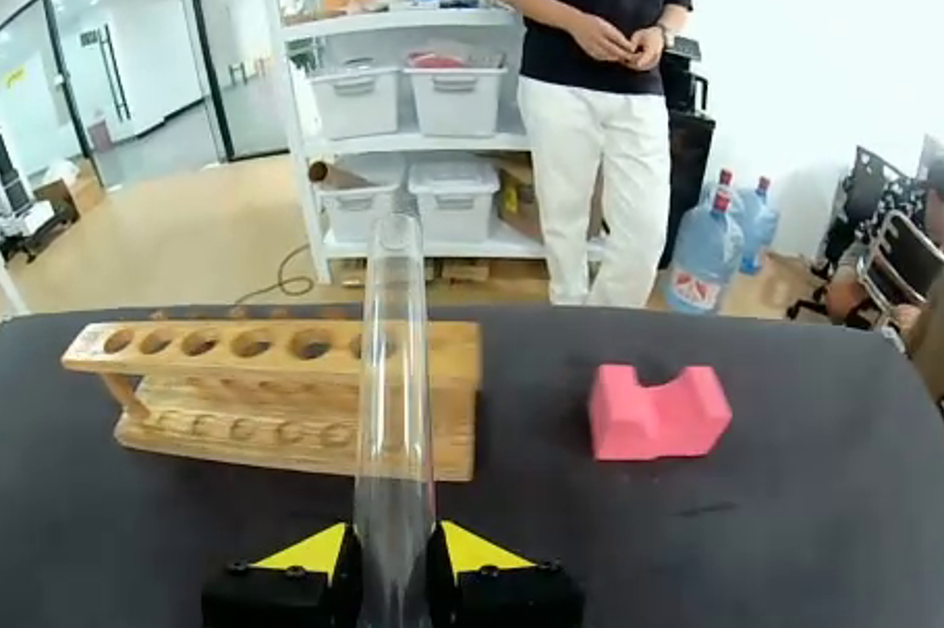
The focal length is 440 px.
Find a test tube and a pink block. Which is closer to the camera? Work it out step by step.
Test tube: pixel (389, 506), depth ≈ 10.5 cm
Pink block: pixel (656, 409), depth ≈ 23.4 cm
Compare the depths: 10.5 < 23.4
Answer: test tube
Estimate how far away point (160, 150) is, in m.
3.33
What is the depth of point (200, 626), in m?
0.18
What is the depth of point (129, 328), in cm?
21.9
